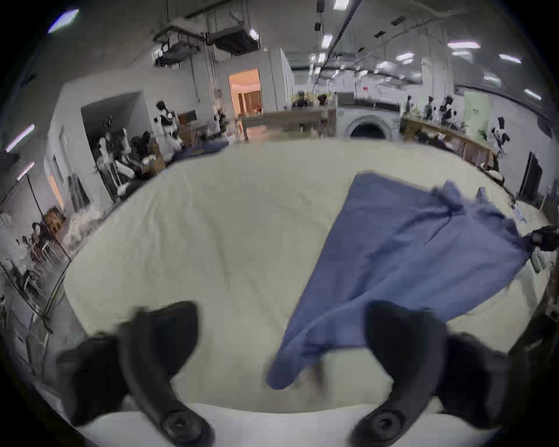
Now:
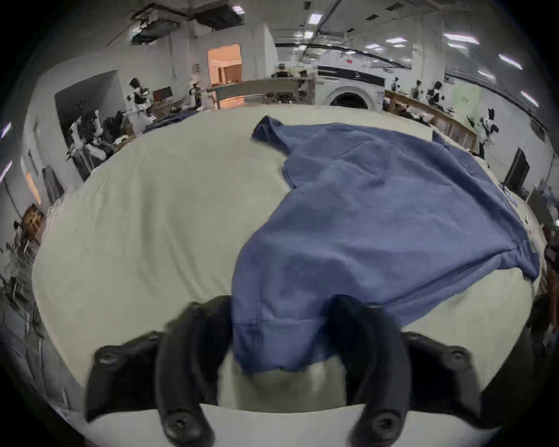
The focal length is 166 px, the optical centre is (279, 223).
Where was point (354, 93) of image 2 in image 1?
[372, 122]
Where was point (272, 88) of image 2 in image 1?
[295, 118]
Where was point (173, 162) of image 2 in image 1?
[230, 204]
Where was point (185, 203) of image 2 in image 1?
[255, 244]
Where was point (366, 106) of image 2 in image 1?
[383, 133]
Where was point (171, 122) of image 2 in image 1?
[207, 153]
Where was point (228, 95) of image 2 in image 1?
[254, 125]
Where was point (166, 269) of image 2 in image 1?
[252, 294]
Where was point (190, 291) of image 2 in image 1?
[274, 308]
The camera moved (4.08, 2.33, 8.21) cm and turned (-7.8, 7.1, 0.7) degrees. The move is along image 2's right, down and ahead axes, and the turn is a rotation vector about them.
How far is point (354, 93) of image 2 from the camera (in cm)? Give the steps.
Same point in image 1: (372, 122)
Lens distortion: too large to triangulate
Estimated depth ≈ 95.5 cm
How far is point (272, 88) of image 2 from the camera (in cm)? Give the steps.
Same point in image 1: (295, 118)
Lens distortion: too large to triangulate
Estimated depth ≈ 106.5 cm
